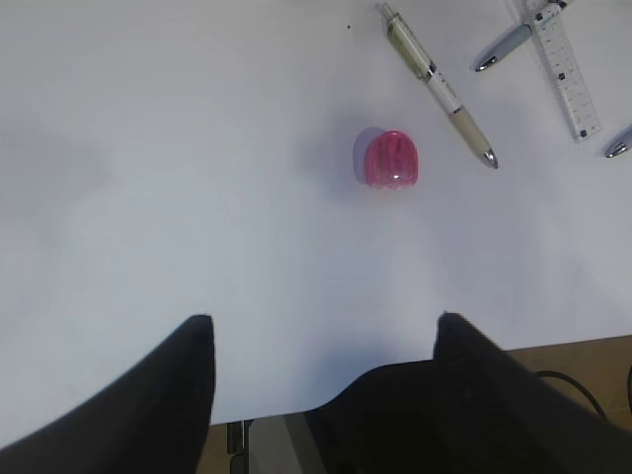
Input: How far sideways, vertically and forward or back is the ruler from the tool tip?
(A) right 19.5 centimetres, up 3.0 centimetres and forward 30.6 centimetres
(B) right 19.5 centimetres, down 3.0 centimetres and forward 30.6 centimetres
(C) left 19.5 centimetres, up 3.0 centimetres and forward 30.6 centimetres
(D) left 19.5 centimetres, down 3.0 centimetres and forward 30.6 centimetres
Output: A
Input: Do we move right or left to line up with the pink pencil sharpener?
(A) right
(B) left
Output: A
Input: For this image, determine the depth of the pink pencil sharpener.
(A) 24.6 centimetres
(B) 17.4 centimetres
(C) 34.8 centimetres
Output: C
